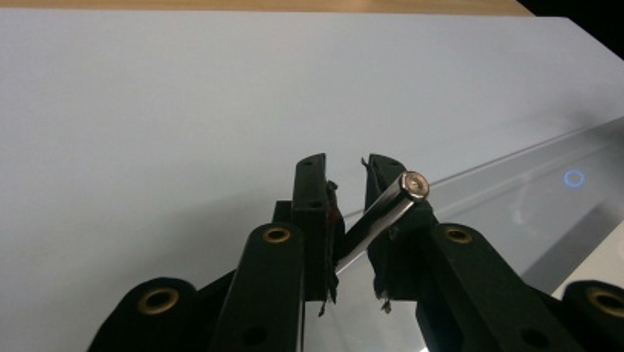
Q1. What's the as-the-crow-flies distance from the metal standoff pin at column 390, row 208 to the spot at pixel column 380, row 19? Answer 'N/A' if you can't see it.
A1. 26.4 centimetres

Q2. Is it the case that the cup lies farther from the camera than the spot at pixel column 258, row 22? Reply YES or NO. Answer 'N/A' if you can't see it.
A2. N/A

